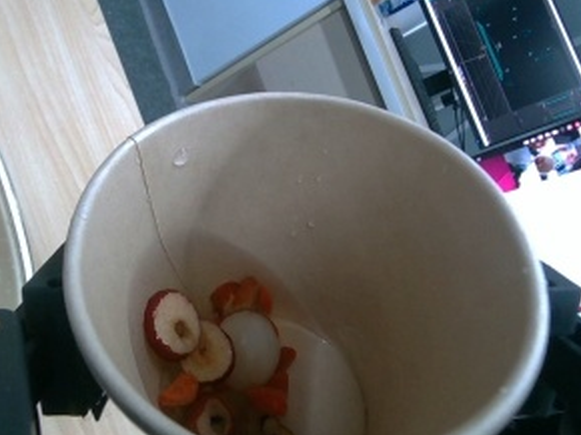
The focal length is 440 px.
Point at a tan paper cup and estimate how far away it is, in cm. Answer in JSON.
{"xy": [293, 191], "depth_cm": 11.2}
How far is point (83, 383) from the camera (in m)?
0.076
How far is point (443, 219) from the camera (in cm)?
8.8
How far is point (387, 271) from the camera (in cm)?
10.4
